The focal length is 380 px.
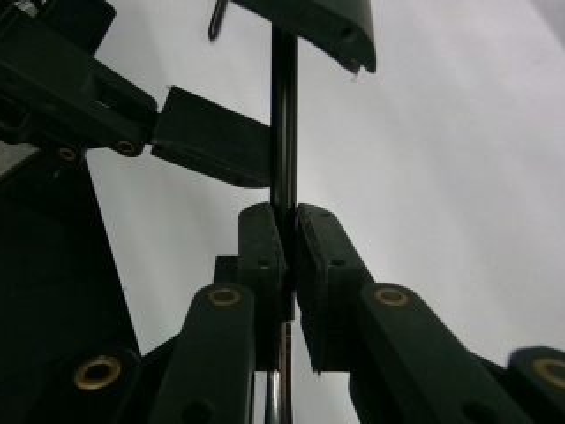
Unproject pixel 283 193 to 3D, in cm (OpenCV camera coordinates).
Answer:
(0.0, -0.4, 9.0)

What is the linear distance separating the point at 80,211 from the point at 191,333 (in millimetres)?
297

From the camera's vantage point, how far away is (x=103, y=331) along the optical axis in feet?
0.853

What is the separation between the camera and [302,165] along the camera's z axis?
23.9 centimetres

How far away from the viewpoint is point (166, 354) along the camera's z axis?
0.064 m

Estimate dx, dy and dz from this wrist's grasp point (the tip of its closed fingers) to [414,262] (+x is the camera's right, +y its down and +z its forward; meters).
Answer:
(0.074, 0.020, 0.108)

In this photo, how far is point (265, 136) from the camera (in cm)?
13.1

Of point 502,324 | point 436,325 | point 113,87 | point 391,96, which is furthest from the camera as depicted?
point 391,96

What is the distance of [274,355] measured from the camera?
0.084m

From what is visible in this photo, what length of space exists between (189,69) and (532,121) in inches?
8.36

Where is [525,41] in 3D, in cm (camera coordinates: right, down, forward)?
(14.0, -9.9, 23.5)

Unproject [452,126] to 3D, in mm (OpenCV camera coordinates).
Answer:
(98, -50, 232)

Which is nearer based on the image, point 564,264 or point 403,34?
point 564,264

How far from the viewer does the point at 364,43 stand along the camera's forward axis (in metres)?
0.081

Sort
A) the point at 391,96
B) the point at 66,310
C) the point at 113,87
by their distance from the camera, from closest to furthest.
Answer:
the point at 113,87 → the point at 391,96 → the point at 66,310

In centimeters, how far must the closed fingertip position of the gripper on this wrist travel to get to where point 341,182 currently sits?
12.9

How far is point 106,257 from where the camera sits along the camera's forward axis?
28.3cm

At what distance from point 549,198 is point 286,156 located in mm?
193

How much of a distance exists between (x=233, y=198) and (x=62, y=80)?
0.145 metres

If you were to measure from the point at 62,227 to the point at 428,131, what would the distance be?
0.902ft

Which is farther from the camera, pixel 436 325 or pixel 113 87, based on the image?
pixel 113 87

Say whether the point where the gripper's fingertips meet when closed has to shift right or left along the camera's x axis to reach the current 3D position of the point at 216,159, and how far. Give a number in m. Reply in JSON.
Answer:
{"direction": "left", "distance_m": 0.020}

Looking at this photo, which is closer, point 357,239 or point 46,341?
point 357,239

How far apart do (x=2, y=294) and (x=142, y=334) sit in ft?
0.392

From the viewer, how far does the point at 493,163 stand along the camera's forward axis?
225mm

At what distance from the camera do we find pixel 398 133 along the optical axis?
0.235 meters

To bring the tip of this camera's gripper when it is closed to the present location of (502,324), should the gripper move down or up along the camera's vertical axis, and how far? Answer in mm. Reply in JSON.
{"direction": "down", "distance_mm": 50}
